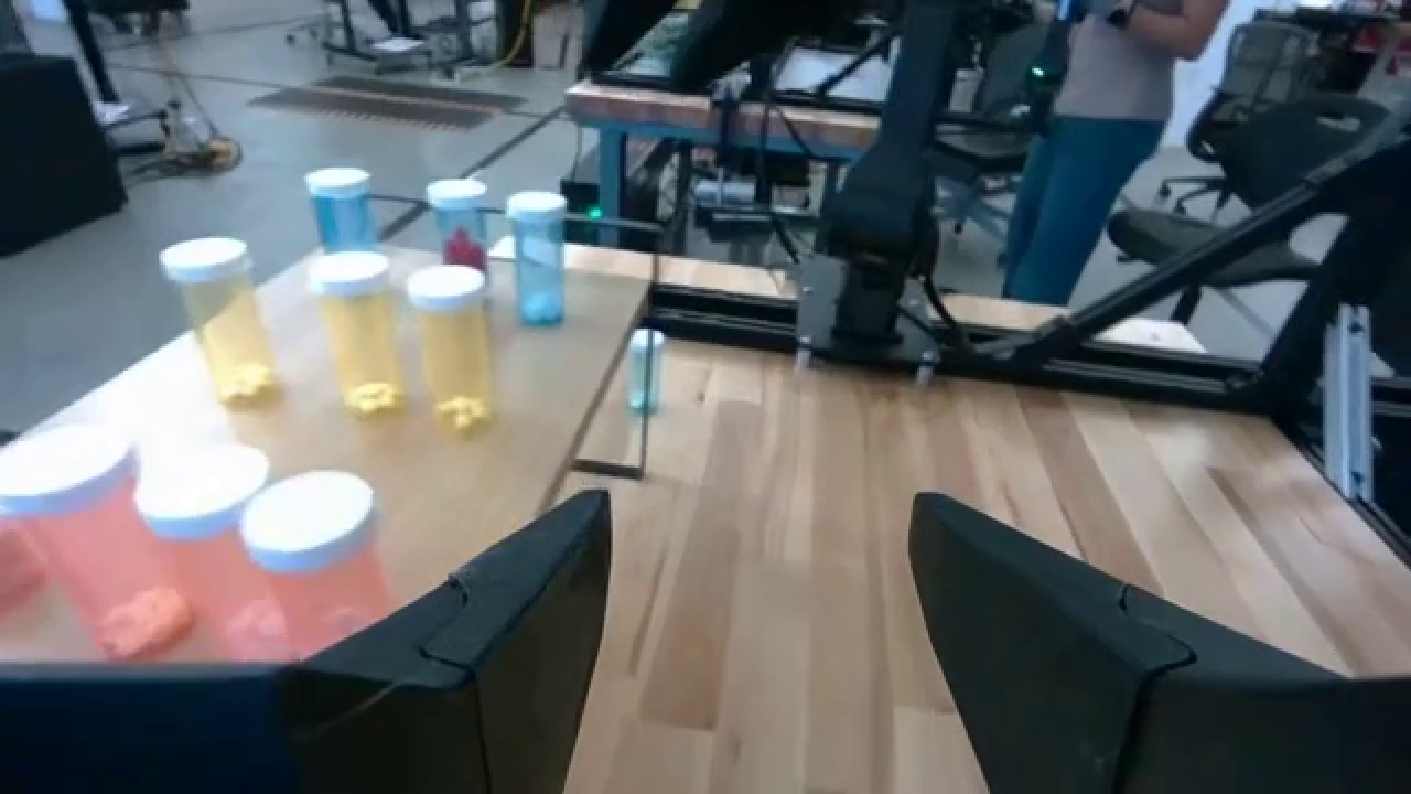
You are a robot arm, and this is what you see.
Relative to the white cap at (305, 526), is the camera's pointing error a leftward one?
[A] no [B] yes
A
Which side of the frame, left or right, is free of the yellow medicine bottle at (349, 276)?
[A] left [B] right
B
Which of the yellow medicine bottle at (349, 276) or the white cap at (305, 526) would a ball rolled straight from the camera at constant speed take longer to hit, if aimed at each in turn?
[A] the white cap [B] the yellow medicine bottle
B
